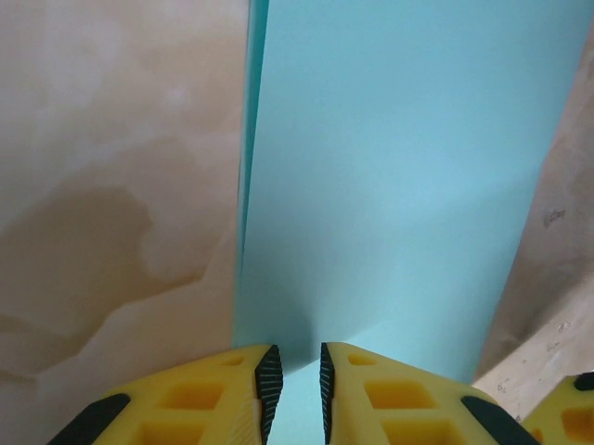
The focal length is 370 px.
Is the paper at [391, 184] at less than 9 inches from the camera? Yep.
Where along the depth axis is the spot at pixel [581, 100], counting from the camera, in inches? Somewhere near 5.0 inches.
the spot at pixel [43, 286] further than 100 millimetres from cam Nope.
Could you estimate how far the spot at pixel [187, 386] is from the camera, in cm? The depth is 7.1 centimetres.
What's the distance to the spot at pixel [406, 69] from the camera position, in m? Depth: 0.086 metres.
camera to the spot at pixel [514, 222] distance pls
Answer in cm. Approximately 12.9 centimetres.
